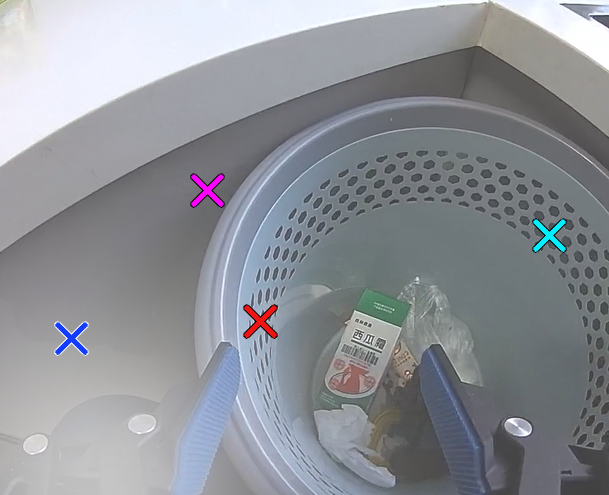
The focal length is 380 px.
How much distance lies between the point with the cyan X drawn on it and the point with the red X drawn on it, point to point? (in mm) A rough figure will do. ~216 mm
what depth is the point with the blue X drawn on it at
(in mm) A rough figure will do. ~195 mm
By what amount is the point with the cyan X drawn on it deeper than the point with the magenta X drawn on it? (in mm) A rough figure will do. ~47 mm
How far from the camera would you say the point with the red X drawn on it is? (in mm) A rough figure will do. ~208 mm
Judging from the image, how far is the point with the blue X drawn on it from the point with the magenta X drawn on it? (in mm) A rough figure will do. ~123 mm
